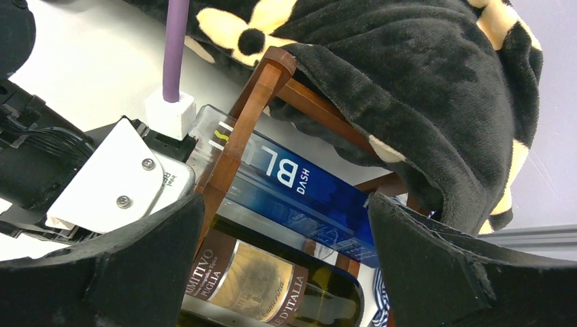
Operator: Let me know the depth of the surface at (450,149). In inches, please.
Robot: I'd say 8.7 in.
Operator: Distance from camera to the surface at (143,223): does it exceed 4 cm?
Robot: Yes
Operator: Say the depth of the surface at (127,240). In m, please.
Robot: Maybe 0.085 m.
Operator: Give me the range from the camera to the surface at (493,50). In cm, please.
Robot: 27.2 cm from the camera.
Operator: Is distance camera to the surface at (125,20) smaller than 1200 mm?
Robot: Yes
